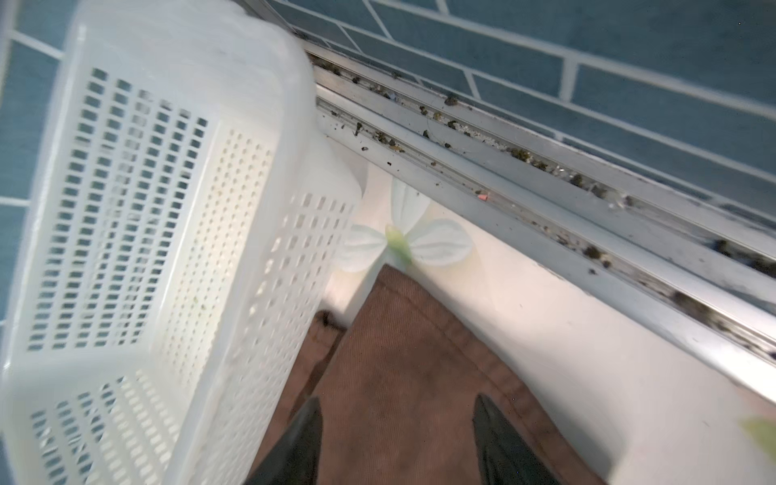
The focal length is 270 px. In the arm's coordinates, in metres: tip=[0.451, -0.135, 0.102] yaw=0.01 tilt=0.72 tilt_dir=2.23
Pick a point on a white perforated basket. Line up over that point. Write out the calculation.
White perforated basket: at (168, 210)
Spot straight below the gripper: (455, 347)
Gap right in the picture ≈ -0.285 m
Gap up in the picture ≈ 0.106 m
Picture right, in the arm's axes = (cos(yaw), sin(yaw)) = (cos(0.01), sin(0.01)) = (1.000, 0.010)
Picture up, in the arm's axes = (-sin(yaw), cos(yaw)) = (-0.010, 1.000)
Move = gap right · picture right + gap up · picture up = -0.285 · (1.000, 0.010) + 0.106 · (-0.010, 1.000) = (-0.286, 0.103) m
Goal = tip + move = (0.451, -0.135) + (-0.286, 0.103) = (0.165, -0.032) m
Distance to move = √((-0.286)² + 0.103²) = 0.304 m
Lined up before moving (within 0.02 m)? 0.304 ≥ 0.02, so no
